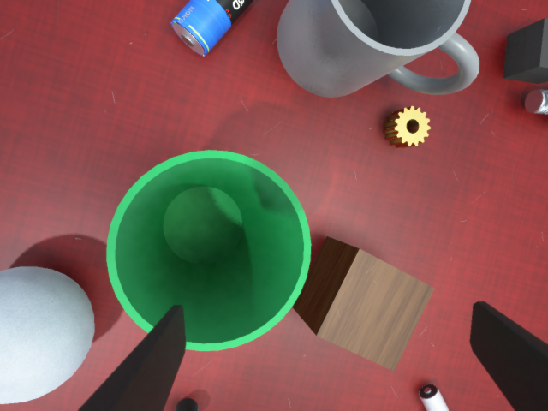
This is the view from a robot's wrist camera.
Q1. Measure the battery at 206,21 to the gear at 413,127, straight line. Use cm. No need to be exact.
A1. around 15 centimetres

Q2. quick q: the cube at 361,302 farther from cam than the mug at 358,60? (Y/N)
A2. Y

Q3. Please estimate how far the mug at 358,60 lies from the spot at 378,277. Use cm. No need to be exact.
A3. around 12 centimetres

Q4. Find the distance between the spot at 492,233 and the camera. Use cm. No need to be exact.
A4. around 30 centimetres

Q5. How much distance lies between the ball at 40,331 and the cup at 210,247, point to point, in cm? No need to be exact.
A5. around 10 centimetres

